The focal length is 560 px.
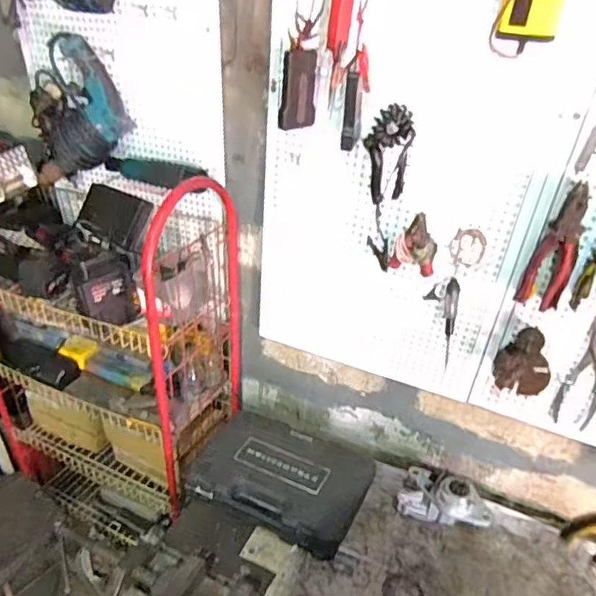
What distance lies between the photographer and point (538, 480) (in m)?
1.30

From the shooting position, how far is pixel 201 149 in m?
1.25

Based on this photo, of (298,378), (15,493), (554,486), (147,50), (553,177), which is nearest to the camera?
(553,177)

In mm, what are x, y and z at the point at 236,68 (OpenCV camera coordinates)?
(-129, -427, 1143)

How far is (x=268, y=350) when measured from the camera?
146.5 cm

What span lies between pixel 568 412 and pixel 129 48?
1.13m

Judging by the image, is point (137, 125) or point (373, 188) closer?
point (373, 188)

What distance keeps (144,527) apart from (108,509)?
0.647 feet

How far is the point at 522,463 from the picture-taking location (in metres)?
1.30

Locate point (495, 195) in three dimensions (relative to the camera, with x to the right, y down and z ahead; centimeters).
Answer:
(32.6, -16.1, 102.4)

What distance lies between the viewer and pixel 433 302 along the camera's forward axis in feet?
3.76

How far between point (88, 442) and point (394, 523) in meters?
0.92

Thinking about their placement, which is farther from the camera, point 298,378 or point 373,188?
point 298,378

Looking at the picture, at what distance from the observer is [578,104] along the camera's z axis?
0.92 meters

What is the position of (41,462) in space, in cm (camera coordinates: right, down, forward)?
(-84.8, 54.4, 169.7)

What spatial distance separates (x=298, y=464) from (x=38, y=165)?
955 mm

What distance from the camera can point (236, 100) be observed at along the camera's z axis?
1181 mm

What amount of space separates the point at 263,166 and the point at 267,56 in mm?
204

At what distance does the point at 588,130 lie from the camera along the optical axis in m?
0.93

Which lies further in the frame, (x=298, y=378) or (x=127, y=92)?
(x=298, y=378)

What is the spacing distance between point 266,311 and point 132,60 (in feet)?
1.99

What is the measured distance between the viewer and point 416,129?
0.99 metres

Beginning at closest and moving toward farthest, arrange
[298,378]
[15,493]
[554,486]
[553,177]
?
[553,177] → [554,486] → [298,378] → [15,493]
